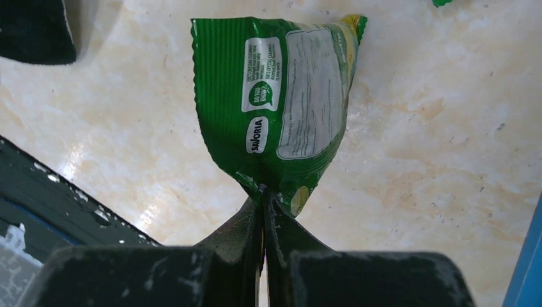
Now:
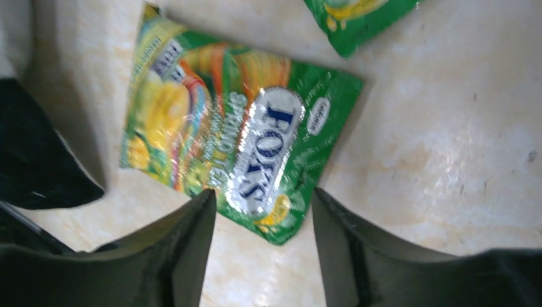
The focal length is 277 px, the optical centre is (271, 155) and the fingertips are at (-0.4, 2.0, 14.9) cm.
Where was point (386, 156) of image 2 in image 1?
[412, 101]
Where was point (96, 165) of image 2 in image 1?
[74, 18]
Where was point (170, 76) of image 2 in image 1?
out of view
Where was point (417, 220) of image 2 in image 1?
[412, 157]
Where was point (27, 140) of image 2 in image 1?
out of view
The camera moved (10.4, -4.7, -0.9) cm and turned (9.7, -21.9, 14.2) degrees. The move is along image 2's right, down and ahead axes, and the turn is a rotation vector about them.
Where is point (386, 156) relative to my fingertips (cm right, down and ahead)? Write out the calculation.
Match in image 1: (412, 101)
Lens distortion: small
Corrected for the turn = (412, 101) rotated by (-9.7, 21.9, -14.2) degrees = (557, 81)
Disparity in x = 557 - 386 = 171 px
Pixels from centre = 557 - 271 = 286 px
Depth = (focal length * move right - pixels from centre * move ahead) / disparity = (277 * 10.4 - 286 * (-0.9)) / 171 = (2880.8 - (-257.4)) / 171 = 3138.2 / 171 = 18.4 cm
Right of the camera = (x - centre x) * depth / focal length = (386 - 271) * 18.4 / 277 = 7.6 cm
Down from the camera = (y - centre y) * depth / focal length = (156 - 155) * 18.4 / 277 = 0.1 cm
Offset = (right, down, depth) - fingertips = (7.6, 0.1, 18.4) - (-0.4, 2.0, 14.9) = (8.0, -1.9, 3.5) cm
Is that point where the fingertips would close? no
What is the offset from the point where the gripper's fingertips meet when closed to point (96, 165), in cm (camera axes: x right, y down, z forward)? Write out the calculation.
Match in image 1: (74, 18)
Lens distortion: small
Corrected for the turn = (74, 18) rotated by (-9.7, 21.9, -14.2) degrees = (194, 119)
Disparity in x = 194 - 96 = 98 px
Pixels from centre = 194 - 271 = -77 px
Depth = (focal length * move right - pixels from centre * move ahead) / disparity = (277 * 10.4 - (-77) * (-0.9)) / 98 = (2880.8 - 69.3) / 98 = 2811.5 / 98 = 28.7 cm
Right of the camera ~ -18.3 cm
Down from the camera ~ 1.0 cm
Offset = (right, down, depth) - fingertips = (-18.3, 1.0, 28.7) - (-0.4, 2.0, 14.9) = (-17.9, -1.0, 13.8) cm
Is that point where the fingertips would close? no
